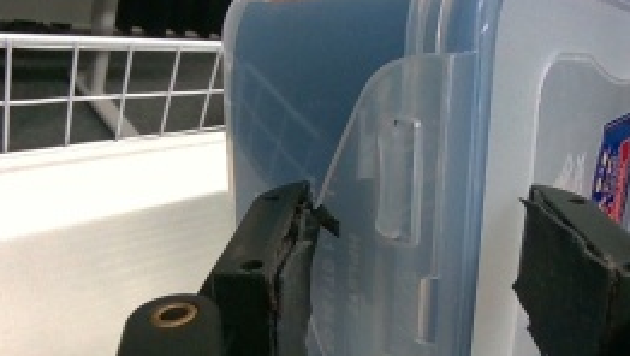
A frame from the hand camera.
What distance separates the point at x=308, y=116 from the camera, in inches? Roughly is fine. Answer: 5 in
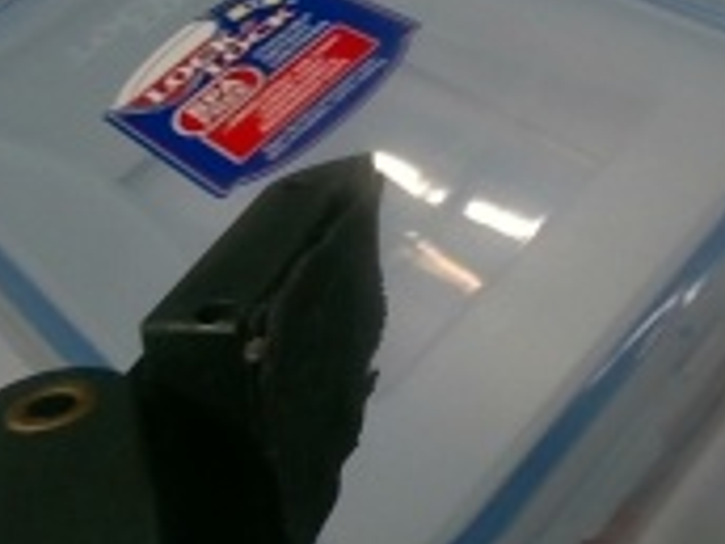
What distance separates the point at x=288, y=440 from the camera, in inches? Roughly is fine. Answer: 3 in
